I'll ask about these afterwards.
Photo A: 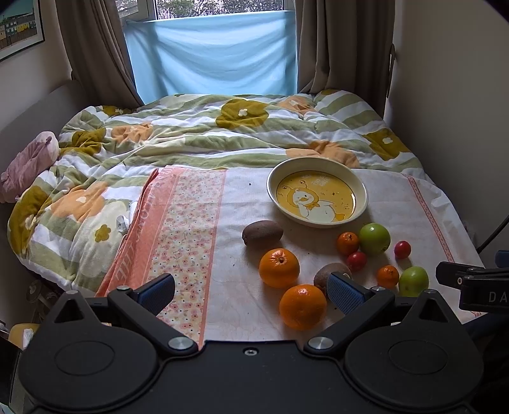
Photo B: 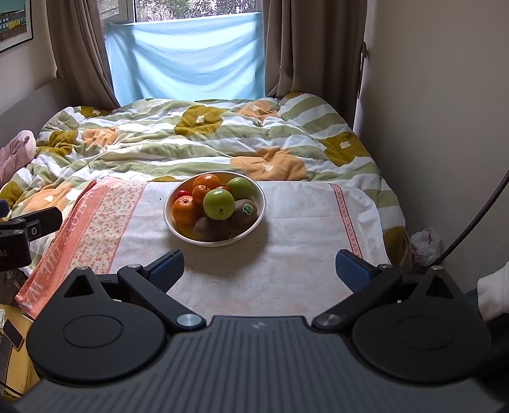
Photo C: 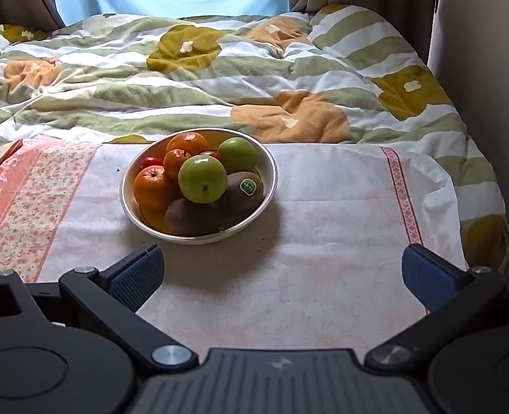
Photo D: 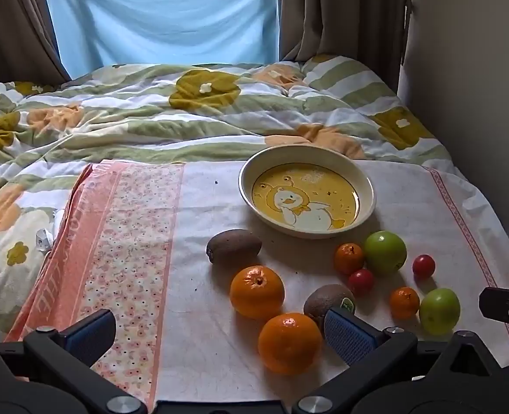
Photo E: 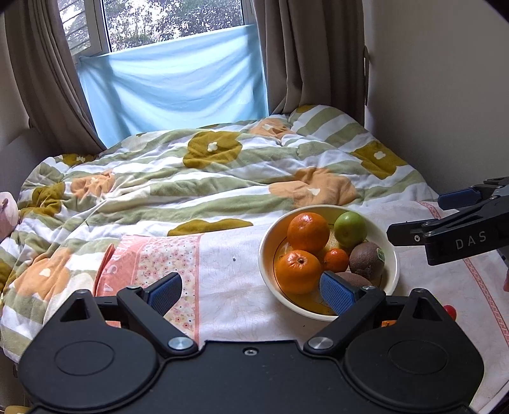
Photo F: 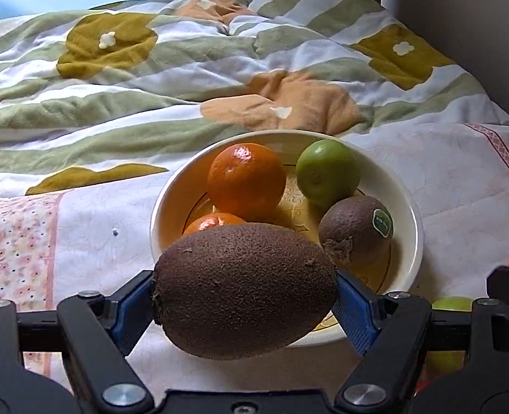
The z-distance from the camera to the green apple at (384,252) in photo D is 36 cm.
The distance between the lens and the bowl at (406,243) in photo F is 29 cm.
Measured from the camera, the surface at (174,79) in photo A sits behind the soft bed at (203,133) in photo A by 38 cm.
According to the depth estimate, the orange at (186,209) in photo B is 42 cm from the camera.
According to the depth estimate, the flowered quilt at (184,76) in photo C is 101 cm from the camera.
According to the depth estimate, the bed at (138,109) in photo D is 104 cm from the camera.
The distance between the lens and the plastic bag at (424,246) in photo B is 70 cm.
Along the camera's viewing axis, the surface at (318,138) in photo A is 92 cm out.
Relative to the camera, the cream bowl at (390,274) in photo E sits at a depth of 28 cm.
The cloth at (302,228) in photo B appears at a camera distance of 45 cm.
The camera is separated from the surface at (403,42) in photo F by 85 cm.
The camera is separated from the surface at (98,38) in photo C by 124 cm.
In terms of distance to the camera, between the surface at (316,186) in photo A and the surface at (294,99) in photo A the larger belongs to the surface at (294,99) in photo A.
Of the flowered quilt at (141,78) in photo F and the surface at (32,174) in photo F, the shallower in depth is the surface at (32,174) in photo F.
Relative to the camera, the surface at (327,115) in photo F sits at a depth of 71 cm.
